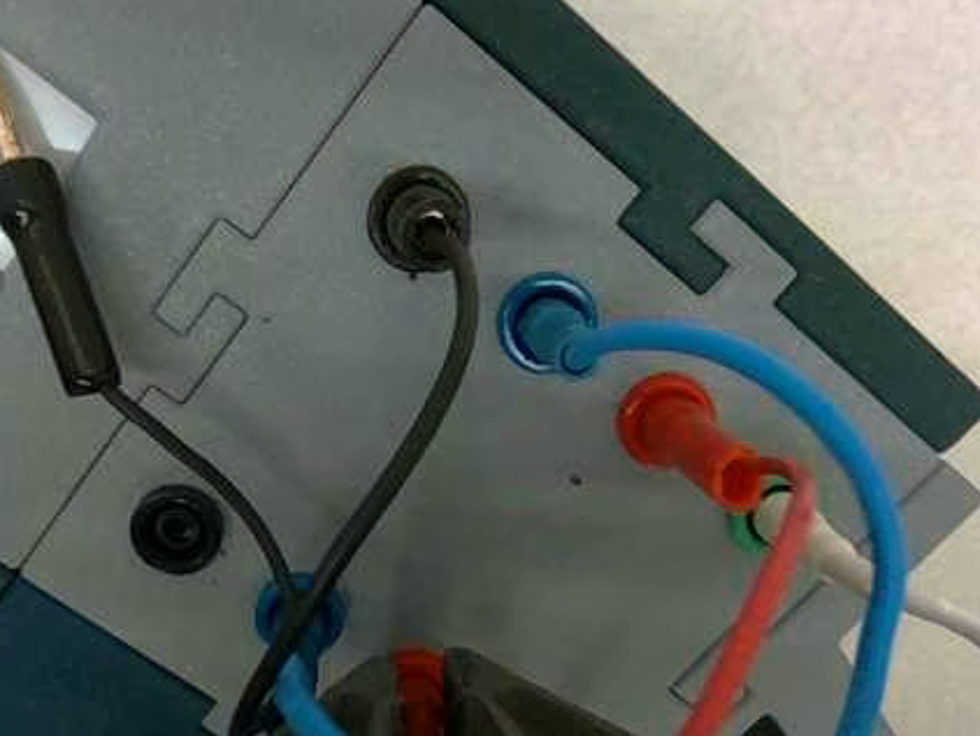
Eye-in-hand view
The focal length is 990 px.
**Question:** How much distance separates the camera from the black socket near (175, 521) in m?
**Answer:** 0.15

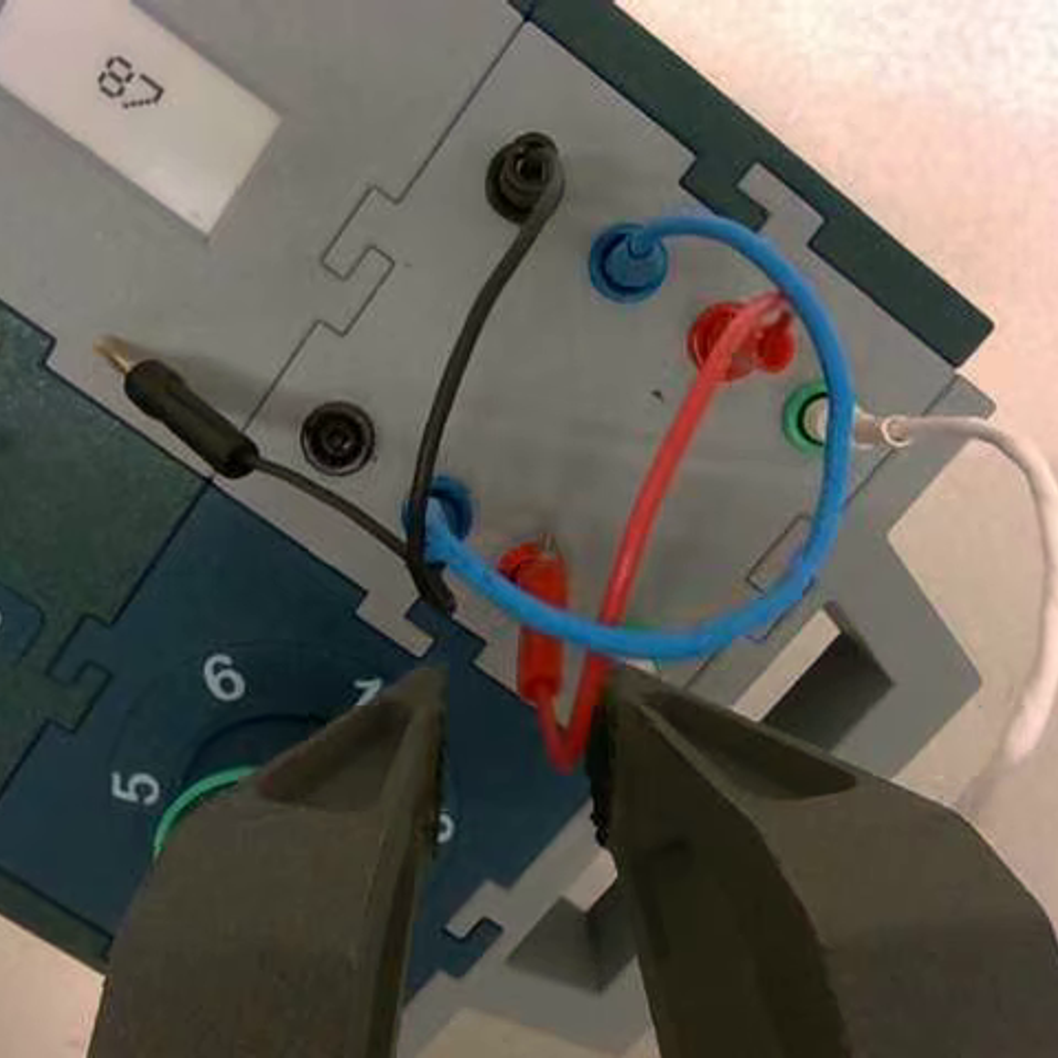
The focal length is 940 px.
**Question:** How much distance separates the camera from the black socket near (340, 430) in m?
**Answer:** 0.18

